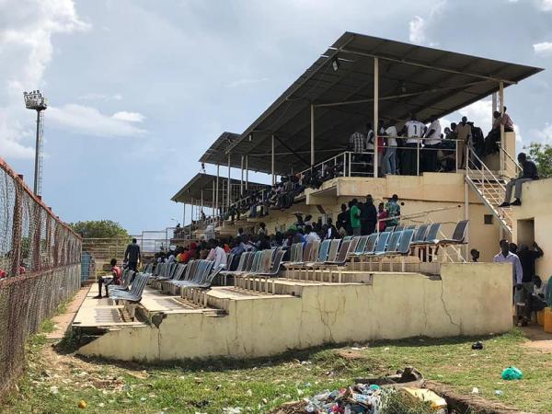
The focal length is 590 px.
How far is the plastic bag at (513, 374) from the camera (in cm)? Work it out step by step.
Opposite edges: (500, 375), (522, 373)
True span ≈ 24.3 cm
Span in pixels = √((522 - 500)² + (375 - 373)²) = 22 px
Depth = focal length · true span / span in pixels = 590 · 24.3 / 22 = 651.7 cm
